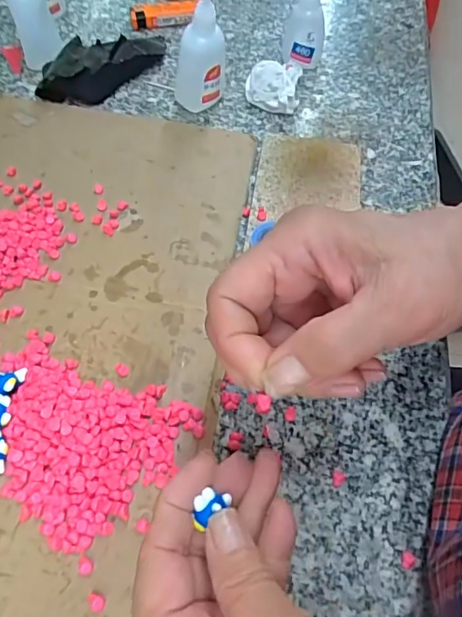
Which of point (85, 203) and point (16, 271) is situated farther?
point (85, 203)

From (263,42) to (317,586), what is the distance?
1.450 ft

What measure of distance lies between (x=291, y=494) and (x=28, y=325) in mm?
181

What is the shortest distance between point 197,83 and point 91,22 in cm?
16.7

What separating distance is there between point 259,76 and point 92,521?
0.348 m

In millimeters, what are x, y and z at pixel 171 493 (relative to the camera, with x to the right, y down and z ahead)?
(-23, 73, 186)

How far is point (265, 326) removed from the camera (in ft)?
0.685

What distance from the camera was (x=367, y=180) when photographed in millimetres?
365

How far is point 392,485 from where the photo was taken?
0.251 meters

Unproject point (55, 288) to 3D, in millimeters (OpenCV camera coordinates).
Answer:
(-111, -12, 300)

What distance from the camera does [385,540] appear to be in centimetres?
23.8

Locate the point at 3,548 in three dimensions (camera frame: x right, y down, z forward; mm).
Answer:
(-109, 115, 227)

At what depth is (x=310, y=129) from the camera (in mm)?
392

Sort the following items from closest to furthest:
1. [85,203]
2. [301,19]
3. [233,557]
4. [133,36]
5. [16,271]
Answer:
[233,557] < [16,271] < [85,203] < [301,19] < [133,36]

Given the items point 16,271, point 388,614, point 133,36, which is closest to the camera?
point 388,614

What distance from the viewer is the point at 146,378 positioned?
273mm

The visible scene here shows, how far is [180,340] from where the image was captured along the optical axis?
0.938 feet

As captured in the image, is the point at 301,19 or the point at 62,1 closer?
the point at 301,19

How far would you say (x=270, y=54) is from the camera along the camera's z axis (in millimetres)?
440

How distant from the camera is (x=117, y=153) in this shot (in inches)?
14.34

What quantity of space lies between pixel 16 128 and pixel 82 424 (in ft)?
0.824

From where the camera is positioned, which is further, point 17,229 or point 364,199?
point 364,199

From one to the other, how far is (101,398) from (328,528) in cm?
13.6
